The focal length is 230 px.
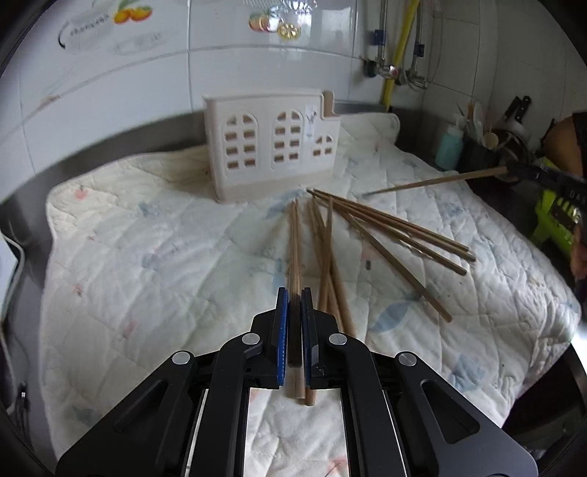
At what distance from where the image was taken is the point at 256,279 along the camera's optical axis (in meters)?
0.204

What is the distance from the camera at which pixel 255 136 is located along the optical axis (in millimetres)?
253

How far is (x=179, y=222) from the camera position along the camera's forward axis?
26.0 centimetres

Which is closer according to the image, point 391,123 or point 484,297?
point 484,297

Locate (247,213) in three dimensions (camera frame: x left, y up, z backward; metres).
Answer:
(0.061, 0.030, -0.280)

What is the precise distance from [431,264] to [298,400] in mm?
200

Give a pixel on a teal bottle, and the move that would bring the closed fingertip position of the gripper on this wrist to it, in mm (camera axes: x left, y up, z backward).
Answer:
(449,146), offset (-399, 270, -320)

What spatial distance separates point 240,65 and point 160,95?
0.457ft

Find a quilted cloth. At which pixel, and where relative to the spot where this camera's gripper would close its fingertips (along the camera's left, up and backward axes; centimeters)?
[146, 257], offset (16.5, 1.3, -8.2)

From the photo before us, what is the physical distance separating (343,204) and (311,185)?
0.234ft

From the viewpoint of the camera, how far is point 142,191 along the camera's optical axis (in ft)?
0.958

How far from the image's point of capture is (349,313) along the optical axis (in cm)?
17.8

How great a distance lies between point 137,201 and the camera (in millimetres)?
287

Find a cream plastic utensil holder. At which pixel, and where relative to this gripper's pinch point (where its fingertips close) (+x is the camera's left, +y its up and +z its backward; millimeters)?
(271, 146), offset (30, 150, -140)

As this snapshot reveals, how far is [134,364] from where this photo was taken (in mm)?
125

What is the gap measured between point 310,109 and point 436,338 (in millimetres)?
293

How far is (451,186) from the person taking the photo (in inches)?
15.12

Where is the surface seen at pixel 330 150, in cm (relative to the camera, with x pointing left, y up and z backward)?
(-5.2, 13.2, -32.3)

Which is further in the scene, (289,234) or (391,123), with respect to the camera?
(391,123)

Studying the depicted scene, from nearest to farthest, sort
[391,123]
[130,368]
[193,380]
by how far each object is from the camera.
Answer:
[193,380] → [130,368] → [391,123]
